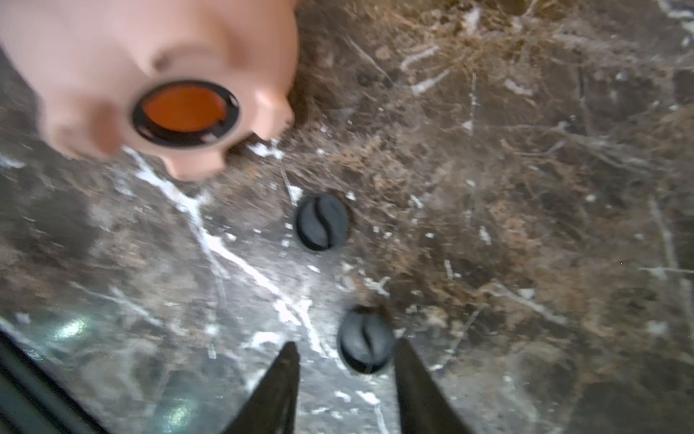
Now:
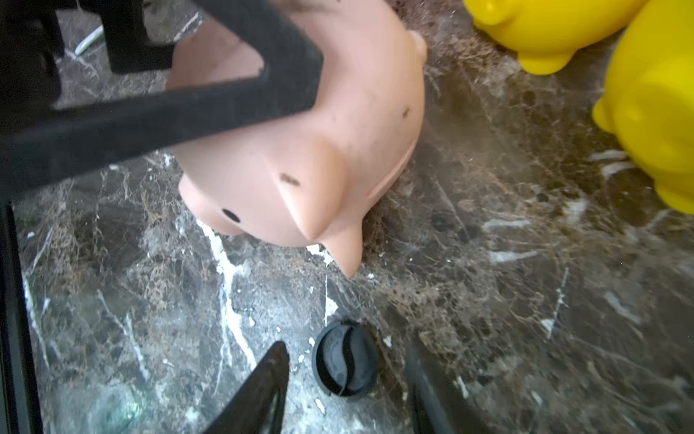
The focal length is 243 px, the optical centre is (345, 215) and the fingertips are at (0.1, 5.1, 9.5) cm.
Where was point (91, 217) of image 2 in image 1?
[24, 223]
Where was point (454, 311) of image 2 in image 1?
[396, 148]
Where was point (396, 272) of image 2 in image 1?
[340, 138]
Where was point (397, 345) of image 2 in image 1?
[359, 195]
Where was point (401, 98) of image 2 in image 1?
out of view
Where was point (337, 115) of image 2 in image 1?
out of view
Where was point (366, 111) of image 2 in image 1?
out of view
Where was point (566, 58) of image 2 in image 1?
out of view
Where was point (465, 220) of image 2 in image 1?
[385, 68]
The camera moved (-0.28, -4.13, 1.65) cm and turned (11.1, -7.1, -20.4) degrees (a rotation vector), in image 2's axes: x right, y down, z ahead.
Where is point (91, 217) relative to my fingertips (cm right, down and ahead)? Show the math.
Same point in image 1: (24, 223)
Lens distortion: small
With the camera's turn undone = (24, 223) rotated by (-11.1, 7.1, 20.4) degrees = (106, 173)
Disparity in y = 173 − 217 = -44 px
Pixels from centre = 173 − 215 = -42 px
Depth = (focal length × move down − pixels from centre × move ahead) ÷ disparity = (243 × (-4.13) − (-42) × 1.65) ÷ (-44) = (-1003.59 − (-69.3)) ÷ (-44) = -934.29 ÷ (-44) = 21.2 cm
Right of the camera = (x − centre x) × depth ÷ focal length = (91 − 345) × 21.2 ÷ 243 = -22.2 cm
Down from the camera = (y − centre y) × depth ÷ focal length = (217 − 215) × 21.2 ÷ 243 = 0.2 cm
Offset = (right, down, depth) − fingertips = (-22.2, 0.2, 21.2) − (0.1, 5.1, 9.5) = (-22.3, -4.9, 11.7) cm
Between the fingers? no
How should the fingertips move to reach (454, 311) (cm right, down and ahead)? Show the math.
Same point in image 1: (396, 148)
Lens distortion: small, but non-square pixels can throw off triangulation
Estimated depth ≈ 12.9 cm
Right of the camera ≈ 5.8 cm
Down from the camera ≈ 4.7 cm
Offset = (right, down, depth) − fingertips = (5.8, 4.7, 12.9) − (0.1, 5.1, 9.5) = (5.7, -0.4, 3.4) cm
Between the fingers? no
